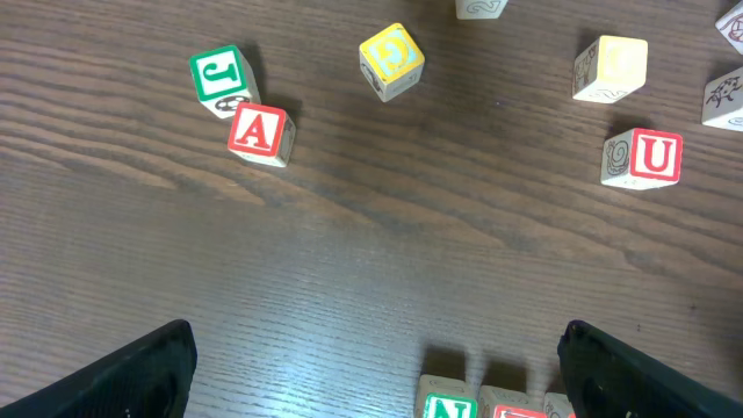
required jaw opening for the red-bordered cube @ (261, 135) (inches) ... 1.4
